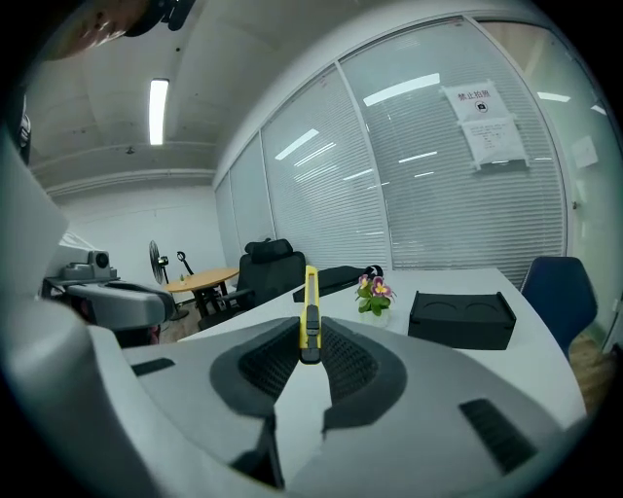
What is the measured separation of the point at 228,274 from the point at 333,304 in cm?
142.3

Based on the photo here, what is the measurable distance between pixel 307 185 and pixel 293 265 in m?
0.662

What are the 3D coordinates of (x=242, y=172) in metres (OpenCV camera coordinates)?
(-0.952, -1.037, 1.804)

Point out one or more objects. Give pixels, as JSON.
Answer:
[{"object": "yellow utility knife", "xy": [309, 313]}]

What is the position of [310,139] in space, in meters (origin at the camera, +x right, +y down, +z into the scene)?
(-0.011, -0.852, 1.010)

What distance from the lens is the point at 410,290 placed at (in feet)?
1.713

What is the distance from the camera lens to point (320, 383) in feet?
0.755

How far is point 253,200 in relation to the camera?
1.711 meters

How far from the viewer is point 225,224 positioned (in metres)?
2.629

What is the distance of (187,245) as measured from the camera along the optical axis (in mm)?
2552

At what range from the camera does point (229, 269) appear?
1.820 meters

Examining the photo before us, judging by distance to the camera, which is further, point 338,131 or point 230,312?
point 230,312

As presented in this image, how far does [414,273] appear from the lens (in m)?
0.673

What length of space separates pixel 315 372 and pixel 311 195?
3.571ft

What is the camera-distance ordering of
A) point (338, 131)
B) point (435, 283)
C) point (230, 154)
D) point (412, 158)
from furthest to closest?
1. point (230, 154)
2. point (338, 131)
3. point (412, 158)
4. point (435, 283)

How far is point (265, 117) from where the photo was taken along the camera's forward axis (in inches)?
50.76

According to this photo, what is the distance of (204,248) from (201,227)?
18.75 inches

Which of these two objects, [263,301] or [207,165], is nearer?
[263,301]
